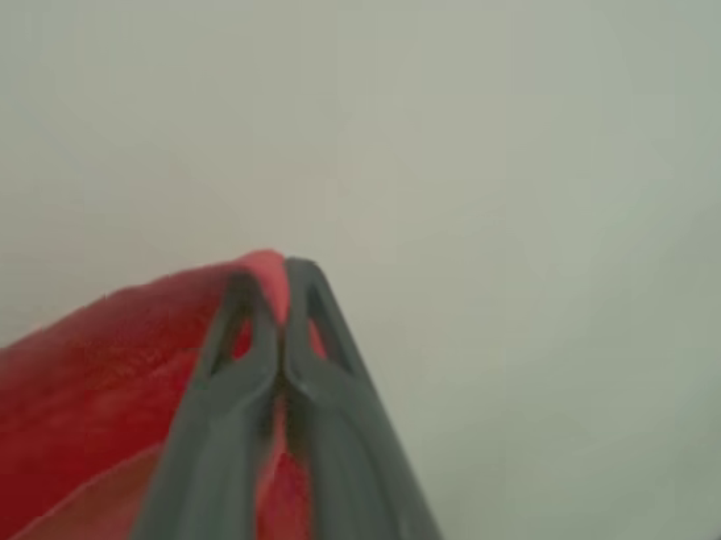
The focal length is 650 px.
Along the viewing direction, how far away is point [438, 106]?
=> roughly 42.9 centimeters
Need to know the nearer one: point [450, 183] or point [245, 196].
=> point [245, 196]
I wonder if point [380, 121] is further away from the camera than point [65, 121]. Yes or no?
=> yes
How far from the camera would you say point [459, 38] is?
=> roughly 41.0 centimeters
